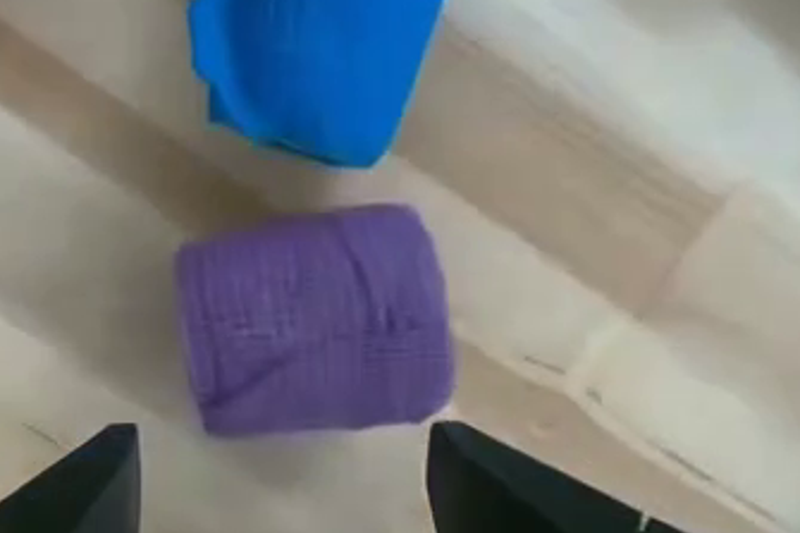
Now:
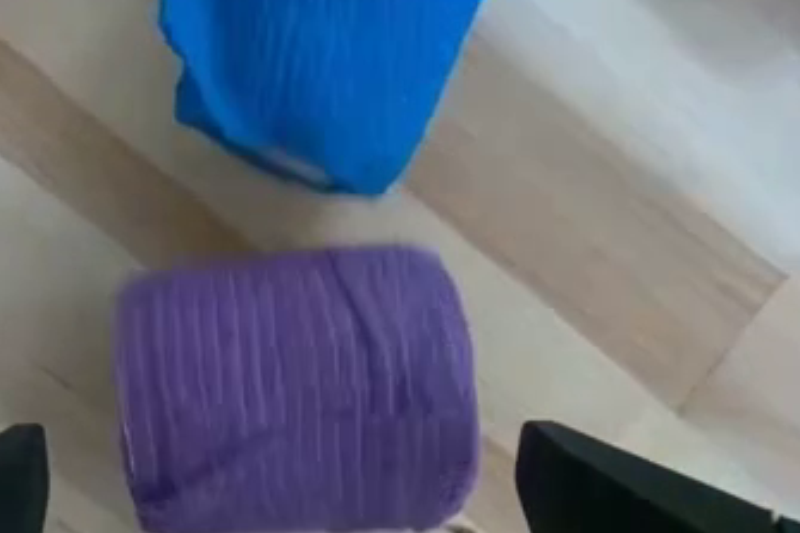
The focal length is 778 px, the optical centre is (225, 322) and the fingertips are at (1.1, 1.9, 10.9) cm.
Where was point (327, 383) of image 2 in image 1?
[335, 315]
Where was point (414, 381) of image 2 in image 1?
[399, 311]
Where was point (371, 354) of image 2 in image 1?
[367, 293]
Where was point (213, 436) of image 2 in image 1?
[253, 358]
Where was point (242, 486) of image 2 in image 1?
[277, 396]
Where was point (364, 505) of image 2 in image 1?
[368, 405]
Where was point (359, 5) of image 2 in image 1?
[341, 26]
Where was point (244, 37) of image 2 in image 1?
[256, 59]
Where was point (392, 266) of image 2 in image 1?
[381, 226]
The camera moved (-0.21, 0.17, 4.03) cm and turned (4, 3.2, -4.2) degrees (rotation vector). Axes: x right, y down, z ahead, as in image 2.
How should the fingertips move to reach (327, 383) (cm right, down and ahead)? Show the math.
Match in image 1: (335, 315)
Lens distortion: small
Corrected for the turn = (335, 315) rotated by (-4, -3.2, 4.2) degrees = (289, 376)
Shift in x = 289 - 327 = -38 px
Pixels from centre = 289 - 225 = 64 px
Depth = (focal length · move right - pixels from centre · move ahead) / shift = (778 · (-0.21) - 64 · 4.03) / (-38) = (-163.38 - 257.92) / (-38) = -421.3 / (-38) = 11.1 cm
Right of the camera = (x - centre x) · depth / focal length = (327 - 225) · 11.1 / 778 = 1.5 cm
Down from the camera = (y - centre y) · depth / focal length = (383 - 322) · 11.1 / 778 = 0.9 cm
Offset = (right, down, depth) - fingertips = (1.5, 0.9, 11.1) - (1.1, 1.9, 10.9) = (0.4, -1.0, 0.2) cm
Between the fingers? maybe
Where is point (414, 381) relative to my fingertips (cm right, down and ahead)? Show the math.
Match in image 1: (399, 311)
Lens distortion: small
Corrected for the turn = (399, 311) rotated by (-4, -3.2, 4.2) degrees = (353, 376)
Shift in x = 353 - 414 = -61 px
Pixels from centre = 353 - 225 = 128 px
Depth = (focal length · move right - pixels from centre · move ahead) / shift = (778 · (-0.21) - 128 · 4.03) / (-61) = (-163.38 - 515.84) / (-61) = -679.22 / (-61) = 11.1 cm
Right of the camera = (x - centre x) · depth / focal length = (414 - 225) · 11.1 / 778 = 2.7 cm
Down from the camera = (y - centre y) · depth / focal length = (381 - 322) · 11.1 / 778 = 0.8 cm
Offset = (right, down, depth) - fingertips = (2.7, 0.8, 11.1) - (1.1, 1.9, 10.9) = (1.6, -1.1, 0.2) cm
Between the fingers? maybe
